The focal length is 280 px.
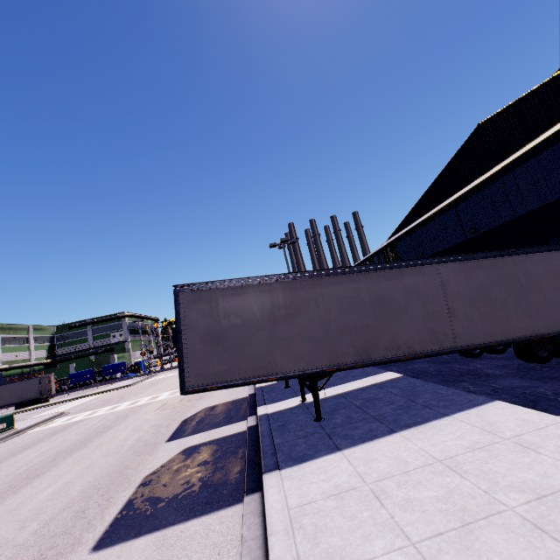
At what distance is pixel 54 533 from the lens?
545 centimetres

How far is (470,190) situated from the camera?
8.59 meters

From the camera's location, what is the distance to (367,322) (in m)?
7.92

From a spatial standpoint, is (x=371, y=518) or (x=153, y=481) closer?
(x=371, y=518)

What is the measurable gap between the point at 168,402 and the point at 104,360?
174 feet

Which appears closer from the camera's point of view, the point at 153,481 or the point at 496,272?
the point at 153,481

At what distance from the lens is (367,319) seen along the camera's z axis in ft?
26.0

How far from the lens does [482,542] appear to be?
292 centimetres

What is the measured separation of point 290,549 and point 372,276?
21.0 feet

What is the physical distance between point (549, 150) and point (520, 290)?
751 cm

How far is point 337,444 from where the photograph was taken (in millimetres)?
5844

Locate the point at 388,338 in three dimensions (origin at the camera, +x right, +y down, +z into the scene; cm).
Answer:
(307, 164, 790)

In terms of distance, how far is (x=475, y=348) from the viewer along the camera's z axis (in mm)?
8070

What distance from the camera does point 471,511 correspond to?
3.35 metres

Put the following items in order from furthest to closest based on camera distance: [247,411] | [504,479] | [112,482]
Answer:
[247,411]
[112,482]
[504,479]

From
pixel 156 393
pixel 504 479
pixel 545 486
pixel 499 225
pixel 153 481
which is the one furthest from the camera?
pixel 156 393

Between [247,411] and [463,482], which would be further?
[247,411]

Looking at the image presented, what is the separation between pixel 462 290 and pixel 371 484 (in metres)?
6.43

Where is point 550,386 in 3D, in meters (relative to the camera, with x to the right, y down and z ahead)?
(7.77, 3.05, 8.03)

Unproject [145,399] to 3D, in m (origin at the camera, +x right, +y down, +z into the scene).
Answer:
(-9.85, 8.76, 20.53)

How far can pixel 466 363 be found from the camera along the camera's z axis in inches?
496

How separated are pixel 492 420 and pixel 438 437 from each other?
1155 millimetres

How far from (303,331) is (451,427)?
381cm
